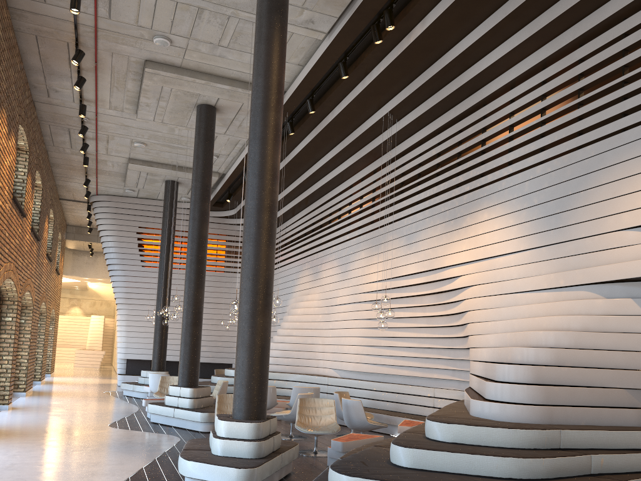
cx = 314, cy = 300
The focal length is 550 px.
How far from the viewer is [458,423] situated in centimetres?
478

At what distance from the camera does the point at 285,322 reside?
14.1 m

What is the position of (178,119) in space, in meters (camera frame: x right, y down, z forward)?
(-2.77, -3.66, 11.22)

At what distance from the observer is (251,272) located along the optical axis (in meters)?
6.00

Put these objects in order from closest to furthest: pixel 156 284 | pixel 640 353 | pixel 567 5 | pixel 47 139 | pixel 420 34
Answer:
pixel 640 353 < pixel 567 5 < pixel 420 34 < pixel 47 139 < pixel 156 284

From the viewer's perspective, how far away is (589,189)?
6152mm

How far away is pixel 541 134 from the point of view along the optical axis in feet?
22.9

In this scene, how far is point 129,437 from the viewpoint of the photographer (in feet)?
28.0

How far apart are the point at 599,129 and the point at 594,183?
1.95ft

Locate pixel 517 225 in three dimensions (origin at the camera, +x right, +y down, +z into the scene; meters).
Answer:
(2.65, -0.98, 7.20)

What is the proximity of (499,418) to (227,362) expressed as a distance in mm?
13955

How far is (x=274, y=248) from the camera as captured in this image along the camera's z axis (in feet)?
20.2

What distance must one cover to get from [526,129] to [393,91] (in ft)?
8.59

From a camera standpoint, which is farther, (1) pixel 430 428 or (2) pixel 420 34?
(2) pixel 420 34

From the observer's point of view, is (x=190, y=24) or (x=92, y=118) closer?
(x=190, y=24)

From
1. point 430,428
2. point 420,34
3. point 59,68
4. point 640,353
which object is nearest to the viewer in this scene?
point 430,428

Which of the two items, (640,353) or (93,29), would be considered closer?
(640,353)

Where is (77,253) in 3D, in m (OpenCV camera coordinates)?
(-12.51, -2.48, 29.16)

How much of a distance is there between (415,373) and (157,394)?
17.7 ft

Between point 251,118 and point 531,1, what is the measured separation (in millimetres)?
3493

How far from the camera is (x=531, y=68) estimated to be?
7.12 m

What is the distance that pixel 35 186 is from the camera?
44.7 ft

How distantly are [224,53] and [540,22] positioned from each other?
15.6 ft
